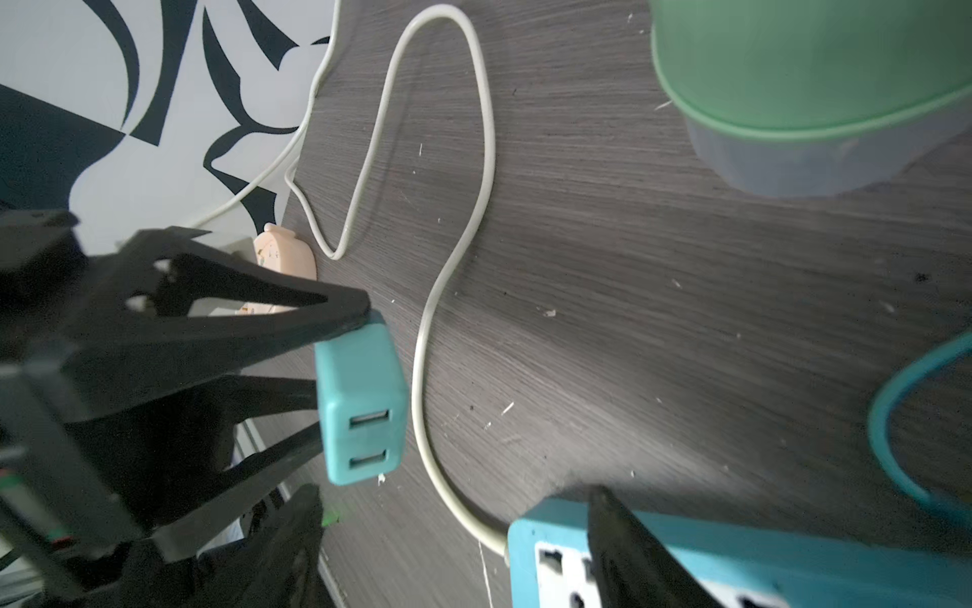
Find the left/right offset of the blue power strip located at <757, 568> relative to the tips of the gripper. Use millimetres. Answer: 90 mm right
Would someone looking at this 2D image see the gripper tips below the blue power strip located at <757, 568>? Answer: no
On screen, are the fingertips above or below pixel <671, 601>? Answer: above
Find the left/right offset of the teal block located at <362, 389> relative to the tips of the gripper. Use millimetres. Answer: 34 mm left
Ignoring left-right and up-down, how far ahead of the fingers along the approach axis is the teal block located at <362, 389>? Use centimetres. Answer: 2.2 cm
